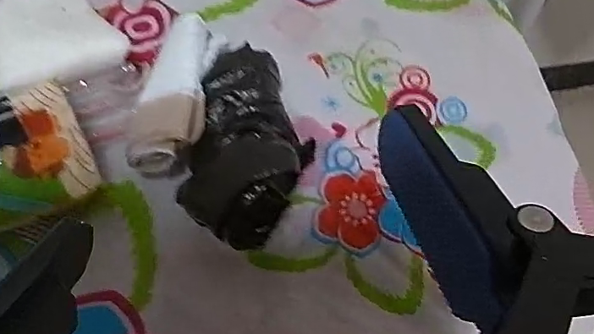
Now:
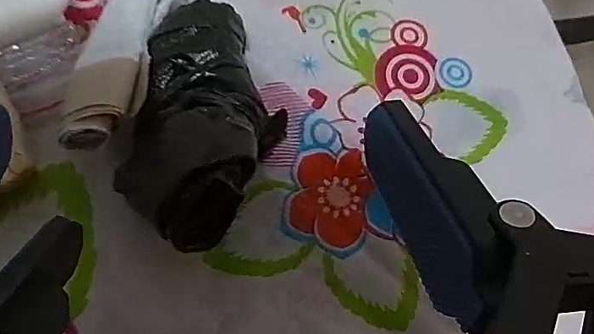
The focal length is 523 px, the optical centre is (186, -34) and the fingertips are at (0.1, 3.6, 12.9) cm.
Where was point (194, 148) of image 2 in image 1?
[246, 167]
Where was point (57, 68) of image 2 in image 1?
[121, 102]
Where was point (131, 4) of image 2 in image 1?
[184, 50]
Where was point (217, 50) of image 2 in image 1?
[260, 89]
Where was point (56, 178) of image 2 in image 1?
[119, 194]
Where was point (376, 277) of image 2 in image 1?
[389, 273]
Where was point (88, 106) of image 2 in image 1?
[154, 133]
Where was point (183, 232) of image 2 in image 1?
[237, 234]
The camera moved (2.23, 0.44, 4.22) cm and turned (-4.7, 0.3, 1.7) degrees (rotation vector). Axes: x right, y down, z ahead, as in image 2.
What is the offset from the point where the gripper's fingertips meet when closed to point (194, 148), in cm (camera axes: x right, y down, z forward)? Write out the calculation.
In image 1: (246, 167)
Lens distortion: too large to triangulate
Depth by eye ≈ 14.1 cm
Right of the camera ≈ 0.2 cm
Down from the camera ≈ 5.1 cm
From the fingertips = (right, down, depth) − fingertips = (0.2, 5.1, 14.1) − (0.1, 3.6, 12.9) = (0.1, 1.5, 1.2) cm
If I closed now, would that point be between the fingertips? maybe
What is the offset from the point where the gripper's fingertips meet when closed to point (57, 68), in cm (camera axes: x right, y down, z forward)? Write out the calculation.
In image 1: (121, 102)
Lens distortion: small
Corrected for the turn = (121, 102) rotated by (4.7, -0.3, -1.7) degrees = (123, 59)
Shift in x = 123 − 57 = 66 px
Pixels from centre = 123 − 186 = -63 px
Depth = (focal length × move right − pixels from centre × move ahead) ÷ shift = (523 × 2.23 − (-63) × 4.22) ÷ 66 = (1166.29 − (-265.86)) ÷ 66 = 1432.15 ÷ 66 = 21.7 cm
Right of the camera ≈ -5.6 cm
Down from the camera ≈ 4.4 cm
From the fingertips = (right, down, depth) − fingertips = (-5.6, 4.4, 21.7) − (0.1, 3.6, 12.9) = (-5.7, 0.8, 8.8) cm
If I closed now, would that point be between the fingertips? no
